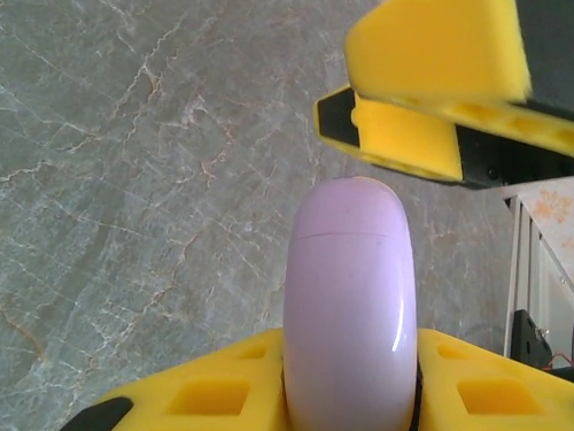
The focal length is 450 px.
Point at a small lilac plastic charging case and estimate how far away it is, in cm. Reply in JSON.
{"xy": [349, 329], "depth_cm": 6.0}
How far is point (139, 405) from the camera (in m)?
0.061
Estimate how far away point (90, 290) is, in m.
0.169
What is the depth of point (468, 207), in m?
0.494
